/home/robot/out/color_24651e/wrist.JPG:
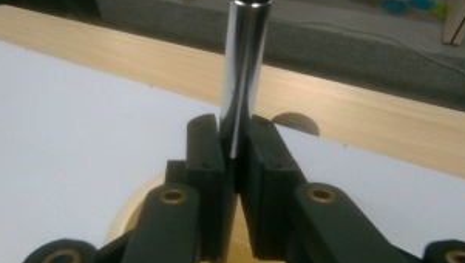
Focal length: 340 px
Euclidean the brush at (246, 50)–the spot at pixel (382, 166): 255 millimetres.
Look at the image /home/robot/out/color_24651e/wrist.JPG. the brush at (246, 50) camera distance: 73 millimetres.
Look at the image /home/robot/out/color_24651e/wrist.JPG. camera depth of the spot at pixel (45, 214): 265 millimetres.
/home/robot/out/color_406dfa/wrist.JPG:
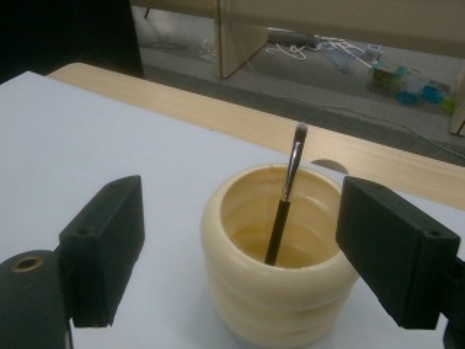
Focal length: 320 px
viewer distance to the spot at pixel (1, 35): 974 millimetres.
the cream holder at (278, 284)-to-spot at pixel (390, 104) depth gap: 1572 millimetres.
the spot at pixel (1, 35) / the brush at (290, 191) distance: 1195 millimetres.
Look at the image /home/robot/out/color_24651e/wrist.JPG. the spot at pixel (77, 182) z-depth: 284 millimetres.
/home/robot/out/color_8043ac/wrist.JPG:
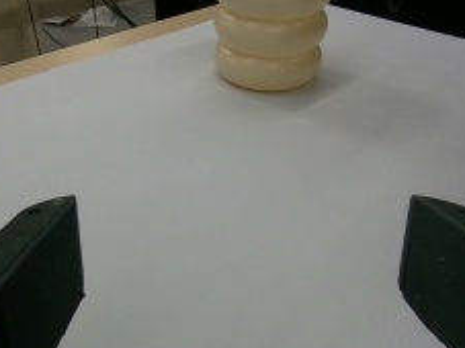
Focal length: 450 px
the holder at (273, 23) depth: 379 millimetres.
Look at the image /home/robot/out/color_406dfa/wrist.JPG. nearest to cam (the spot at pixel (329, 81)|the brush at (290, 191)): The brush at (290, 191).
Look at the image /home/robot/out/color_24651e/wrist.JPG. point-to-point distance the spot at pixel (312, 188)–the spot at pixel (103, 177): 251 millimetres.
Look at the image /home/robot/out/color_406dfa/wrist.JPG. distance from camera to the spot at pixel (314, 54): 2139 millimetres.
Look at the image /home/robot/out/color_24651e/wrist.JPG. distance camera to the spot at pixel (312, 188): 75 millimetres.
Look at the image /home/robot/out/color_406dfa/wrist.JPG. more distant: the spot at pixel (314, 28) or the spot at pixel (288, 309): The spot at pixel (314, 28).
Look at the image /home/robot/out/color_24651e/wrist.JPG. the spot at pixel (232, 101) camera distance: 81 millimetres.
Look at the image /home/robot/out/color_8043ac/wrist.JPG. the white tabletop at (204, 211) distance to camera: 283 millimetres.
